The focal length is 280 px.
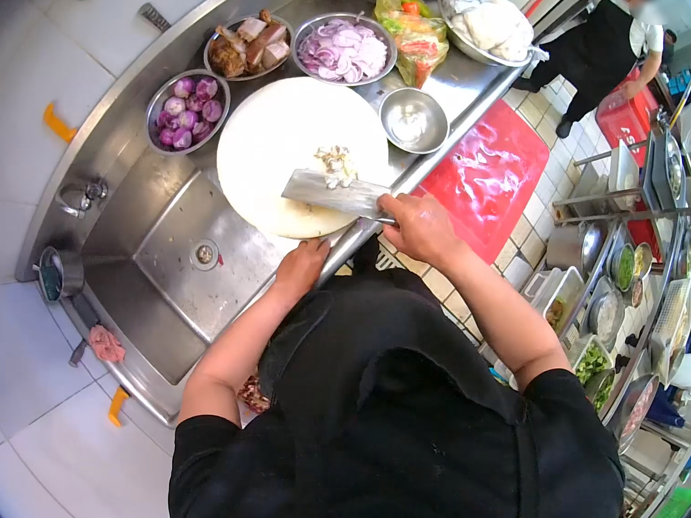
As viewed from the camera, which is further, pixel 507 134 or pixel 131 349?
pixel 507 134

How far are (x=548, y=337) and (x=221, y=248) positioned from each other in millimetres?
1003

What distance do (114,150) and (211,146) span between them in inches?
13.05

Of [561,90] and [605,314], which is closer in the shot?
[605,314]

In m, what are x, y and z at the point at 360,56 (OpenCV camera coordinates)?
(0.035, -0.469, 0.535)

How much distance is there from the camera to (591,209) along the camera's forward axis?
4.420ft

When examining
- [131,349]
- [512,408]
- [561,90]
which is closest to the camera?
[512,408]

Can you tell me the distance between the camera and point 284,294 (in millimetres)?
511

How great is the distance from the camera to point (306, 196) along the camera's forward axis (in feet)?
1.68

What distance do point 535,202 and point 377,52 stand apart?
1638mm

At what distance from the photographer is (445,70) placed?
659 millimetres

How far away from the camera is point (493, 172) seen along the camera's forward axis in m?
0.94

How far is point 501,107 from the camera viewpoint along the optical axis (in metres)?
0.95

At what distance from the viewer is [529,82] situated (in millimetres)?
1496

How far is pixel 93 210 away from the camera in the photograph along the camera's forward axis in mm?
560

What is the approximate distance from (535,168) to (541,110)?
1.17 m

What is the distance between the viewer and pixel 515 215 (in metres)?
0.97

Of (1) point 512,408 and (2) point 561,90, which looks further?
(2) point 561,90

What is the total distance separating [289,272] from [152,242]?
2.549 ft

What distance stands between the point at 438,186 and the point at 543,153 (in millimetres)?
573

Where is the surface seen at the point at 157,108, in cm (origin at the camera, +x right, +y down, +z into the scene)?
(-47.4, -37.6, 51.9)

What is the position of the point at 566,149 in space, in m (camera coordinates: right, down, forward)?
(1.735, -0.837, 1.585)

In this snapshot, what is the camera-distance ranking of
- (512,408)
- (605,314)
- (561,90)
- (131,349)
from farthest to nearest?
1. (561,90)
2. (605,314)
3. (131,349)
4. (512,408)
